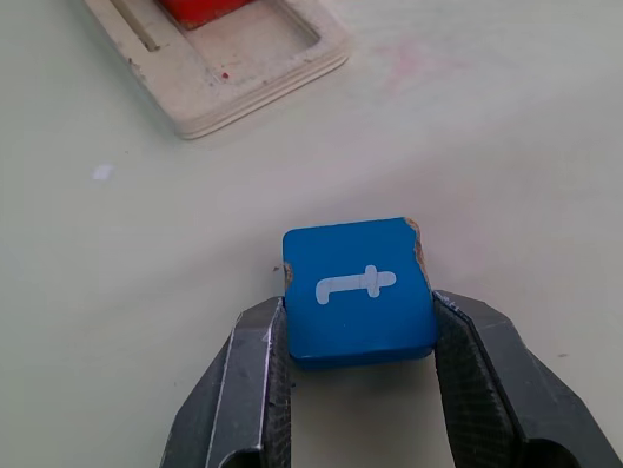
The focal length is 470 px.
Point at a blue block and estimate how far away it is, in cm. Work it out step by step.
Pixel: (357, 288)
Edge pixels: (285, 300), (429, 286)
Size in the image = √((429 − 285)² + (300 − 286)²) = 145 px
Physical size ≈ 3.0 cm
Depth = focal length × physical size ÷ size in the image = 470 × 3.0 ÷ 145 = 9.7 cm
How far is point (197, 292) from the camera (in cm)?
11.4
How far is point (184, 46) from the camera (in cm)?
14.5
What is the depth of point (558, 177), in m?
0.121
